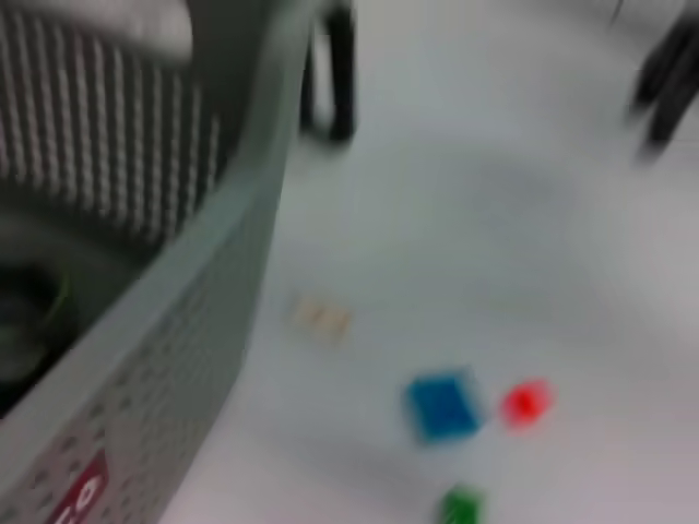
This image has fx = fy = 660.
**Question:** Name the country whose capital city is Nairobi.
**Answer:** Kenya

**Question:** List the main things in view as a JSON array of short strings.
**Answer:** ["grey basket", "blue block", "red block", "green block", "cream block", "white surface"]

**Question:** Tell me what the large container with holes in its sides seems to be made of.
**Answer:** Grey plastic

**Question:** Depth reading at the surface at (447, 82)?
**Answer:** Around 63 cm.

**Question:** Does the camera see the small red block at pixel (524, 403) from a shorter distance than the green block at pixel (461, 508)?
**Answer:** No.

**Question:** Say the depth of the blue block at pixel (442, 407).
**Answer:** Around 35 cm.

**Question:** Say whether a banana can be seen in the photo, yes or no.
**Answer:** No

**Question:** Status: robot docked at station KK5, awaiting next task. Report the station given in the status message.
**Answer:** KK5

